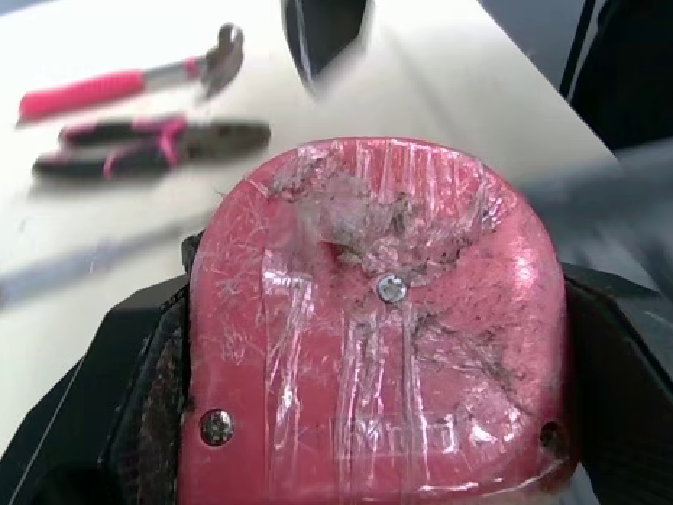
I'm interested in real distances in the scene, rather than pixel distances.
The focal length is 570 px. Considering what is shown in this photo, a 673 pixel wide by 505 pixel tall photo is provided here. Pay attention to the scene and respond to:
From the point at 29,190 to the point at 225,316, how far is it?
33.2cm

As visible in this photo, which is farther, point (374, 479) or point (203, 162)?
point (203, 162)

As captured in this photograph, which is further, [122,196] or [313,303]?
[122,196]

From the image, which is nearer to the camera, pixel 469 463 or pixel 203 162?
pixel 469 463

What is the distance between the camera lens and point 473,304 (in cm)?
8.5

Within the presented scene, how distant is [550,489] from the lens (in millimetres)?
78

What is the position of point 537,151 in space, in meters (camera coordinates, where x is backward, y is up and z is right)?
(-0.283, 0.050, 0.100)

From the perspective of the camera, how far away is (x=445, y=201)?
0.091 m

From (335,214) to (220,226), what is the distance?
1.8cm

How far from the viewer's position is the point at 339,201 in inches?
3.55

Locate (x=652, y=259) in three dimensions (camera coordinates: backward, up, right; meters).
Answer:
(-0.218, -0.002, 0.119)

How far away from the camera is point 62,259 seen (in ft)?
0.990

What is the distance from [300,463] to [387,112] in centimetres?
28.1

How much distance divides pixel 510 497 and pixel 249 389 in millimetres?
37

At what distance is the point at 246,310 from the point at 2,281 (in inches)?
10.82

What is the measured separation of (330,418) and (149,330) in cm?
2.7

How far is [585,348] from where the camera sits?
82 mm

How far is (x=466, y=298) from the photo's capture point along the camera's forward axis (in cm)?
8.5

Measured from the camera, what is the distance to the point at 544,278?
0.086 m

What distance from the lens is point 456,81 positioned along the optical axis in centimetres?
33.7

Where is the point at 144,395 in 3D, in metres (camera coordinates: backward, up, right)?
(-0.067, -0.017, -0.023)
